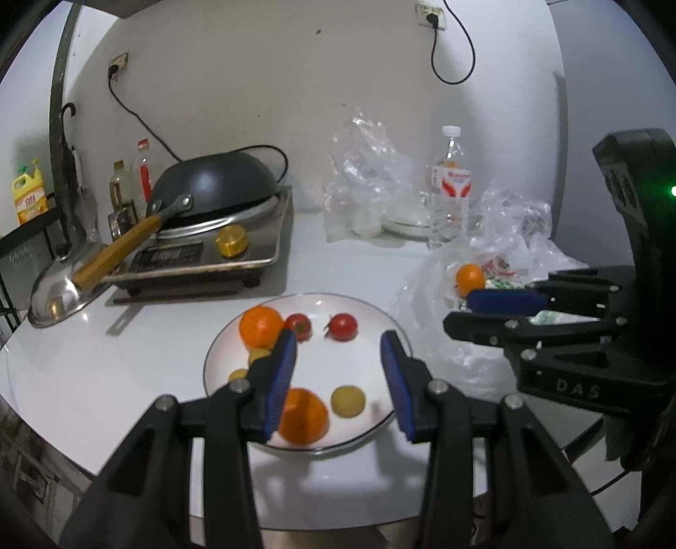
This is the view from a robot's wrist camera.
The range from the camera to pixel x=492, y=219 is 34.8 centimeters.
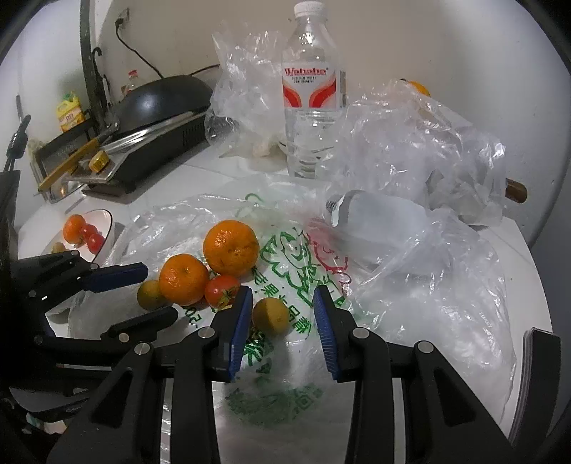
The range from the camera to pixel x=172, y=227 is 18.9 centimeters.
